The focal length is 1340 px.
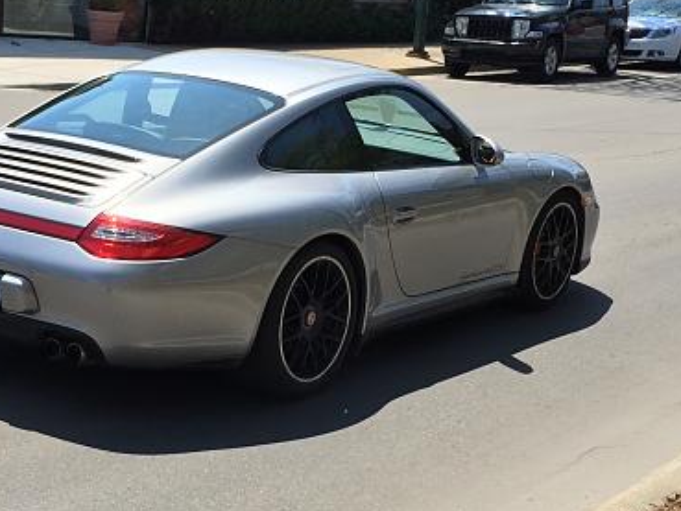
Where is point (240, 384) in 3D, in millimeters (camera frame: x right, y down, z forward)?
(-444, 574, 5942)

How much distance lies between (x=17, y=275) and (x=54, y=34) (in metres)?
20.1

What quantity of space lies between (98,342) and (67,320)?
15cm

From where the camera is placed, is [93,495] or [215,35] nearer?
[93,495]

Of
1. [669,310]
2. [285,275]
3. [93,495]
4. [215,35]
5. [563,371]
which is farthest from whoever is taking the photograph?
[215,35]

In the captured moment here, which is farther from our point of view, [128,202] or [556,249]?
[556,249]

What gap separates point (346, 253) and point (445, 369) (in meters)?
1.02

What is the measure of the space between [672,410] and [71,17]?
789 inches

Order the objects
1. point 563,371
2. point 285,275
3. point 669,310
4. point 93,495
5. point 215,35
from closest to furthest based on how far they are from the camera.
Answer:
point 93,495 → point 285,275 → point 563,371 → point 669,310 → point 215,35

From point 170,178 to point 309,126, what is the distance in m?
0.85

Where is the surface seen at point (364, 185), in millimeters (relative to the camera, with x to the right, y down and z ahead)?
(110, -323, 6151)

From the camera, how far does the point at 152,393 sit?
5873 mm

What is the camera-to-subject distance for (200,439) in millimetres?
5405

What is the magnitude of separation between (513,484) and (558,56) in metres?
19.6

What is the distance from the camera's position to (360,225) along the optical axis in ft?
19.7

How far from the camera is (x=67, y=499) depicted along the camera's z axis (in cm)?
473

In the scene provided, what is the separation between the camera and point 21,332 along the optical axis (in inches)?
211

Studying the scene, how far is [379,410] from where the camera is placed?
19.7ft

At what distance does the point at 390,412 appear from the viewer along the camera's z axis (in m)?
6.01

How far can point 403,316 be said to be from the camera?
21.4ft

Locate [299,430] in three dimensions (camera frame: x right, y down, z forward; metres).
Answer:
(-0.17, 0.74, 5.64)

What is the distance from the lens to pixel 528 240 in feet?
24.6

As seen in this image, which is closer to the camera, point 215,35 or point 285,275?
point 285,275
